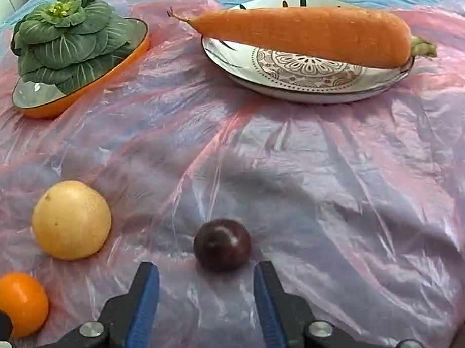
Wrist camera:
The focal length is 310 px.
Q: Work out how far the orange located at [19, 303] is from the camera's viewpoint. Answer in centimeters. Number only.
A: 14.7
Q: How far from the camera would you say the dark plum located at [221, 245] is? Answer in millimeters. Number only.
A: 144
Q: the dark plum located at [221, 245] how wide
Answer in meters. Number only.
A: 0.028
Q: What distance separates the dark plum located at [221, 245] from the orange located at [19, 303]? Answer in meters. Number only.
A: 0.120
